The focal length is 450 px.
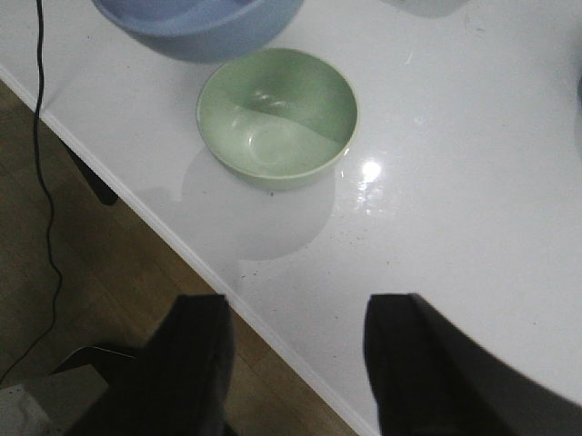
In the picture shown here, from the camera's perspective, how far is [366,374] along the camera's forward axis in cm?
33.4

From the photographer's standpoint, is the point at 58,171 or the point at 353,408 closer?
the point at 353,408

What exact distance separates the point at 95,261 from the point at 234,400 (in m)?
0.498

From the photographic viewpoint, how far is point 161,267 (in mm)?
1159

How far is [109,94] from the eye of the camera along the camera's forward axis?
44.4 cm

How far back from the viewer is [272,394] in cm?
104.7

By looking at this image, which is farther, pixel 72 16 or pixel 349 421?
pixel 72 16

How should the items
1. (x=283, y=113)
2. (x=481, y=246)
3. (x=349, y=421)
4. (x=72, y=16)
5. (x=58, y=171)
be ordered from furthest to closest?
1. (x=58, y=171)
2. (x=72, y=16)
3. (x=283, y=113)
4. (x=481, y=246)
5. (x=349, y=421)

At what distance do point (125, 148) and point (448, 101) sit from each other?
317 mm

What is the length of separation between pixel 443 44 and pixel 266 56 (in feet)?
0.695

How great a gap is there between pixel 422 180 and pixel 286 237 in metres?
0.136

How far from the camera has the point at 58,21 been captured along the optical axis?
486 millimetres

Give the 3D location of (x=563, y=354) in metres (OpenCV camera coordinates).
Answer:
(0.210, 0.112, 0.344)

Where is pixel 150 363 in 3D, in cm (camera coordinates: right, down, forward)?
(-2.4, 2.8, 8.0)

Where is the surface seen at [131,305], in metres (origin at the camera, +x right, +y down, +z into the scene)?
(-0.388, 0.244, 1.117)

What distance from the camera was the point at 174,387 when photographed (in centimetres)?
7.4

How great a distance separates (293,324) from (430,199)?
0.544 ft

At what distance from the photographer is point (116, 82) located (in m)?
0.451

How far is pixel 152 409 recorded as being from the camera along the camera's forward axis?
0.229 ft

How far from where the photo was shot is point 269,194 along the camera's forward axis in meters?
0.398

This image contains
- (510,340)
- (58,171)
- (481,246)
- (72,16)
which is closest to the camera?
(510,340)

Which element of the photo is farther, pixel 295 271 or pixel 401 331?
pixel 295 271

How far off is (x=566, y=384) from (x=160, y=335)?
355 millimetres
